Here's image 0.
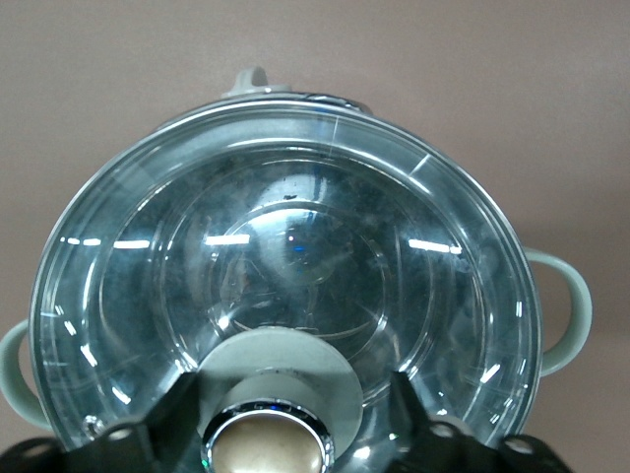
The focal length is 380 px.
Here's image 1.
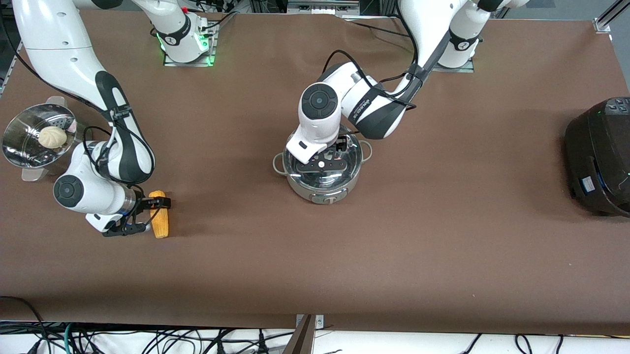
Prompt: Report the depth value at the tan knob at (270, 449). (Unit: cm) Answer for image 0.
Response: That's 12.8 centimetres.

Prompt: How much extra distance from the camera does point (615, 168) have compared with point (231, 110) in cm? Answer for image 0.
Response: It's 13.8 centimetres farther away.

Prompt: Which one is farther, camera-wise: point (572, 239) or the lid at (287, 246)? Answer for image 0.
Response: I think point (572, 239).

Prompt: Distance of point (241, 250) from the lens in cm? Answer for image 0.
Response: It's roughly 18.4 centimetres from the lens.

